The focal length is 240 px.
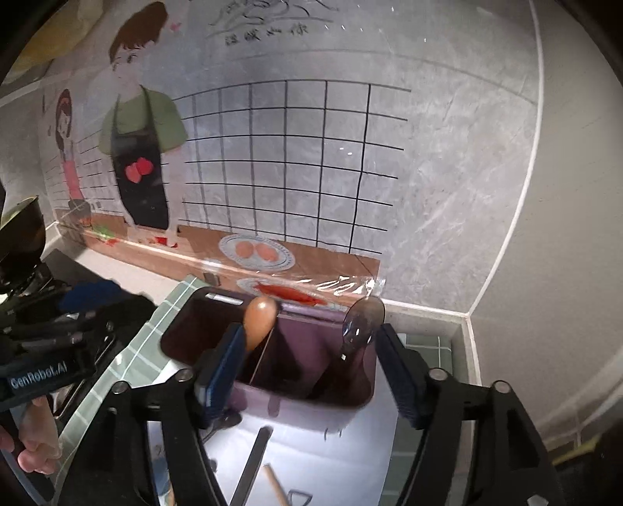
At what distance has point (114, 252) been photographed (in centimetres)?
43.8

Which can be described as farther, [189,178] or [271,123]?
[189,178]

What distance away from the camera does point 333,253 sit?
0.290 m

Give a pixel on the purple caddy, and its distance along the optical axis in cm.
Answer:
[218, 323], 24.2 cm

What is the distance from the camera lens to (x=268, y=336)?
21.6 centimetres

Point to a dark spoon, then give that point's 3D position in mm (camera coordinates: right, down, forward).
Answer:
(362, 321), at (44, 48, 192)

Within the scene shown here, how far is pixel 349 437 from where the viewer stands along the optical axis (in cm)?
20.8

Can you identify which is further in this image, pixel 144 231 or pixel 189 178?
pixel 144 231

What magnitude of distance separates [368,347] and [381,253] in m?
0.119

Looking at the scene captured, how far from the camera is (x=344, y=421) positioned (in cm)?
18.1

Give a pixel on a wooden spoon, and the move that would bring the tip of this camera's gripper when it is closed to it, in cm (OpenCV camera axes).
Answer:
(260,319), offset (-4.7, 1.5, 8.5)

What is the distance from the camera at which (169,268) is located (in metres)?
0.391

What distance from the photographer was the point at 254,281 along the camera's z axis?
340mm

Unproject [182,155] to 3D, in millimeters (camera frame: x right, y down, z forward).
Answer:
(-171, -147, 264)

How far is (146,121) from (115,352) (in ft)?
1.154

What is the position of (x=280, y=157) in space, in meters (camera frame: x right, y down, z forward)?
(-0.033, -0.115, 0.238)

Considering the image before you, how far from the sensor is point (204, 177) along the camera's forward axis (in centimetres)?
27.6

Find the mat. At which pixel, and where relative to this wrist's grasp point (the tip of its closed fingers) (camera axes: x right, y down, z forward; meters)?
[343,459], offset (0.033, 0.168, 0.058)

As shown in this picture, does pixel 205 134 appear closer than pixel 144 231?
Yes

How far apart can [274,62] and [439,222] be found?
0.793 ft

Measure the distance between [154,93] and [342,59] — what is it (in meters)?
0.256
